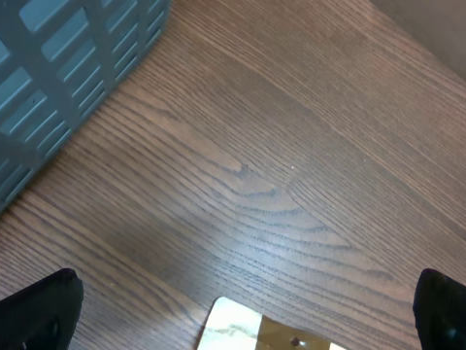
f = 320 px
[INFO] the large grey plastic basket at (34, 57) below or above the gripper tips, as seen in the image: Above
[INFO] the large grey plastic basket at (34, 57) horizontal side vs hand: Left
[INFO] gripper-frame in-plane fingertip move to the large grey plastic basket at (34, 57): Left 8.5 cm / up 5.9 cm
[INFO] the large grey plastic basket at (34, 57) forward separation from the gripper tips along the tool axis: 6.6 cm
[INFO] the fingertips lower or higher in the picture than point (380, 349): Higher
